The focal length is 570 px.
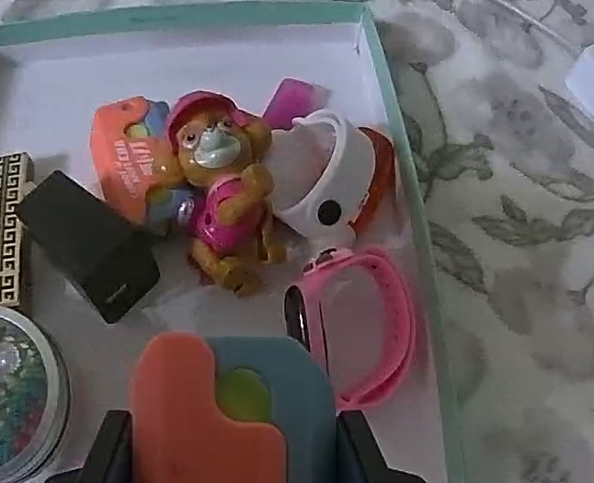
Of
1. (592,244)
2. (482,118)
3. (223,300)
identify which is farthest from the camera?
(482,118)

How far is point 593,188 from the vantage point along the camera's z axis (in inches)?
11.12

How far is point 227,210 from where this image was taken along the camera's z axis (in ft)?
0.679

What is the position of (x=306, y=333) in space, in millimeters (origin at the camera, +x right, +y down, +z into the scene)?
(4, 32, 198)

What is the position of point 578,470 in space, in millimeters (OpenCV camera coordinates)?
(126, 96, 211)

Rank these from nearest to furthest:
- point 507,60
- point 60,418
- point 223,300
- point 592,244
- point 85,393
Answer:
point 60,418
point 85,393
point 223,300
point 592,244
point 507,60

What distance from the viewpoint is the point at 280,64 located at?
29.6cm

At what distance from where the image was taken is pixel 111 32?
0.928ft

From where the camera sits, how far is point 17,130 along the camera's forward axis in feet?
0.871

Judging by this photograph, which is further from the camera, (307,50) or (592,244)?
(307,50)

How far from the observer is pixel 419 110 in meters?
0.294

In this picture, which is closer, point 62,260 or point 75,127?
point 62,260

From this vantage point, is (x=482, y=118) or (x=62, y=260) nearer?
(x=62, y=260)

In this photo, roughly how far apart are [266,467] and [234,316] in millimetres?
130

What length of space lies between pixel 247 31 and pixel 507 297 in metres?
0.192

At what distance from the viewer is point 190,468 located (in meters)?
0.098

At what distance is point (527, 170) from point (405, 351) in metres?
0.134

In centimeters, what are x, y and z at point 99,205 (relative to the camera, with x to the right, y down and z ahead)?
(-7.3, -1.4, 20.2)

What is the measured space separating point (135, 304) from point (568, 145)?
9.68 inches

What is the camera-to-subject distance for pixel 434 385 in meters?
0.216

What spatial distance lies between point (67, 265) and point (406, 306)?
0.128m

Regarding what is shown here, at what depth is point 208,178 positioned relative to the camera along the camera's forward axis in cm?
21.5

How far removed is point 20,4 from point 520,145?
1.027ft
